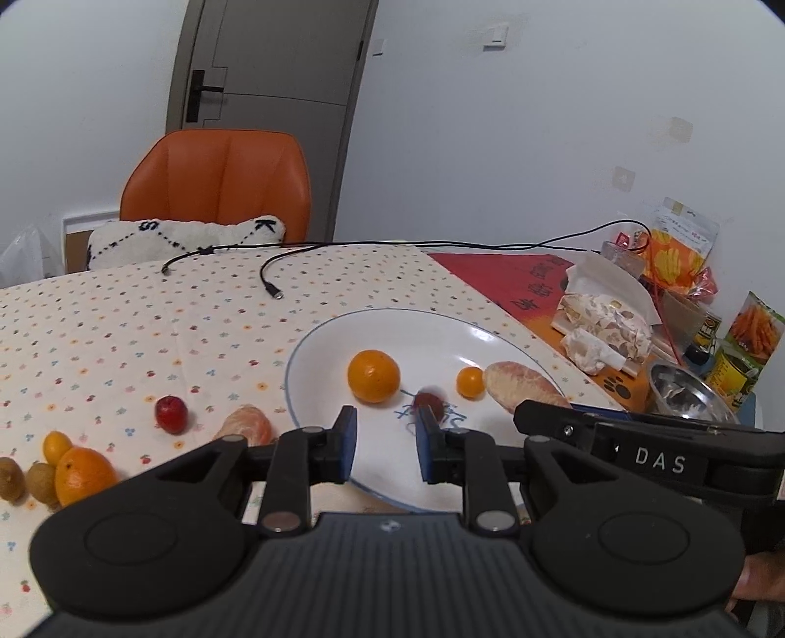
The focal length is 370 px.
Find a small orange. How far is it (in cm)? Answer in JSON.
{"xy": [470, 382], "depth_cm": 28.6}
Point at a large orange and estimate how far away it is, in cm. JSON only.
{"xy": [373, 375], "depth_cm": 25.2}
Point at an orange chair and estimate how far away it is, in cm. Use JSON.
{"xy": [215, 182], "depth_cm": 77.5}
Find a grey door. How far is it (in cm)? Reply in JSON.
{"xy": [274, 68], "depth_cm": 126.9}
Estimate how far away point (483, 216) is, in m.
1.09
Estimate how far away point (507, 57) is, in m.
0.86
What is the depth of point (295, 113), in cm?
144.9
